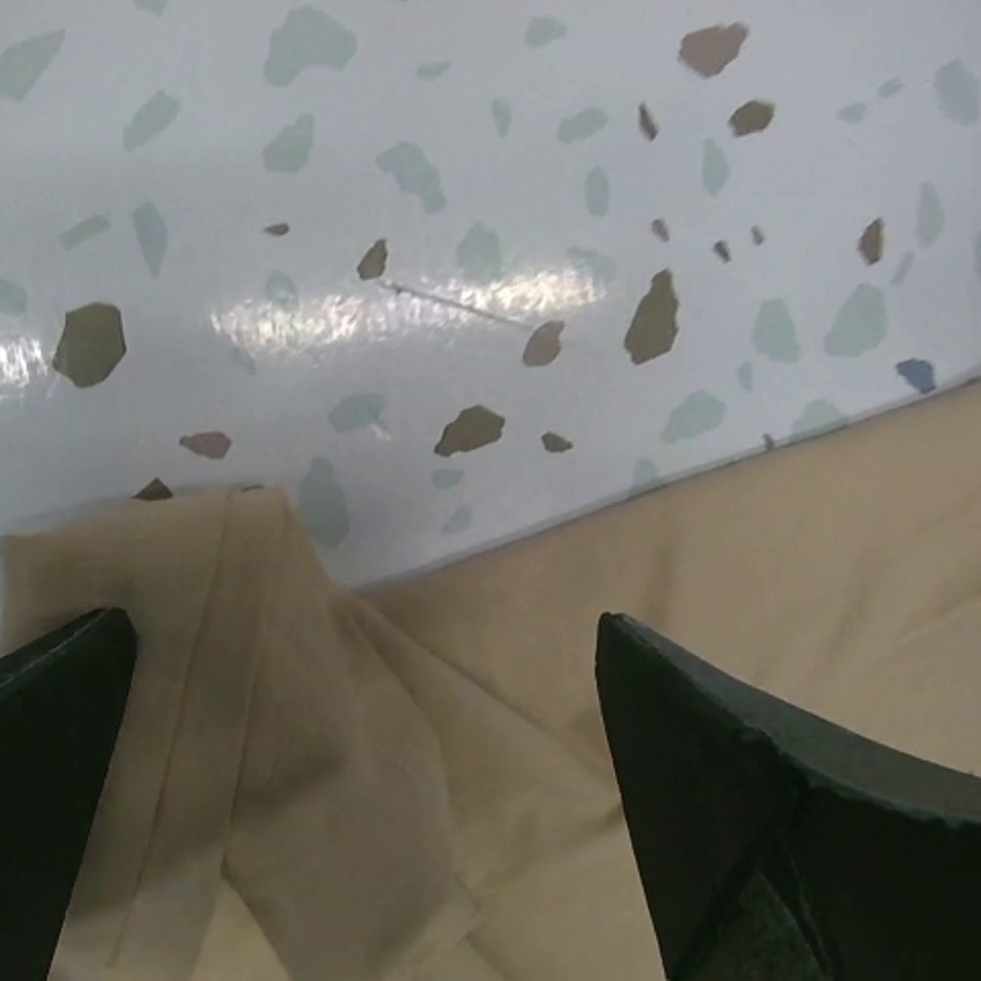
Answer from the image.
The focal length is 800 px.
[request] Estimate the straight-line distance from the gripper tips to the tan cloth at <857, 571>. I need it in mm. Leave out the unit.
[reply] 171
